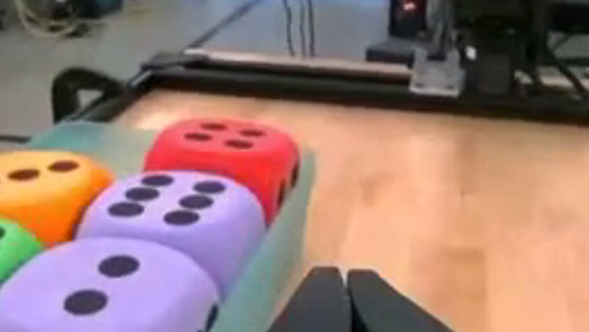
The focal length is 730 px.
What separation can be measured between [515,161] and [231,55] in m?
0.384

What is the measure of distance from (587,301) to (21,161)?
338 mm

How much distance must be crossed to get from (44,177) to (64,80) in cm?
38.6

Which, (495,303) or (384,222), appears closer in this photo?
(495,303)

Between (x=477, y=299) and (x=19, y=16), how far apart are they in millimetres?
4584

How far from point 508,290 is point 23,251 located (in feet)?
0.927

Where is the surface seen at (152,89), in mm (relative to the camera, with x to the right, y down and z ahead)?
(-154, -83, 788)

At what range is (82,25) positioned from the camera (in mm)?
4411

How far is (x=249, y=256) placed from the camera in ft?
1.167

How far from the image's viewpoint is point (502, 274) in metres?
0.463

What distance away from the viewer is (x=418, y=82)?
2.526 ft

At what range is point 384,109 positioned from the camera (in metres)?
0.755

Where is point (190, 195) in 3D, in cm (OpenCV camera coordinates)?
(-5.2, 1.5, 36.6)

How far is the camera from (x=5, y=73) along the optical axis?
11.724ft

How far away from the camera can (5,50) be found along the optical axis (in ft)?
12.844

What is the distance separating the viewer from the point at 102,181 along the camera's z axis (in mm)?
392

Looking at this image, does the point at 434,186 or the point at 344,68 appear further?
the point at 344,68

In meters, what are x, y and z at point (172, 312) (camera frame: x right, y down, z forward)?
(-0.047, 0.057, 0.282)

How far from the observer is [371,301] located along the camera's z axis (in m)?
0.094

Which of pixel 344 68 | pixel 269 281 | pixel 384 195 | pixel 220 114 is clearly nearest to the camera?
pixel 269 281

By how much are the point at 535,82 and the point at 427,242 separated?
0.322 meters

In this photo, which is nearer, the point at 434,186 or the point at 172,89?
the point at 434,186

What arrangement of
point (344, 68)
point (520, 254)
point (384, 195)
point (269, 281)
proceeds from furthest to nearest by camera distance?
point (344, 68) > point (384, 195) > point (520, 254) > point (269, 281)
